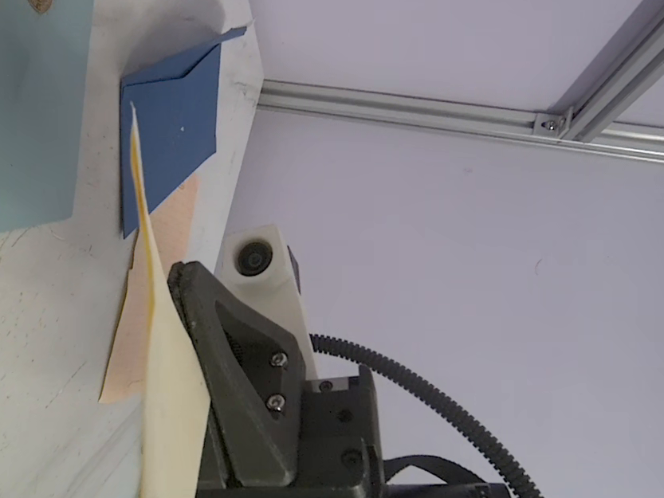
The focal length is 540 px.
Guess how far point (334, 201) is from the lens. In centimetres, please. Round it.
79cm
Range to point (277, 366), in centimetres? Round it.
22cm
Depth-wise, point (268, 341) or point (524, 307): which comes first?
point (268, 341)
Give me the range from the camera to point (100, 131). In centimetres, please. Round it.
32cm
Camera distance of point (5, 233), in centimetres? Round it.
24cm
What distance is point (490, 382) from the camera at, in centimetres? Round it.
75cm
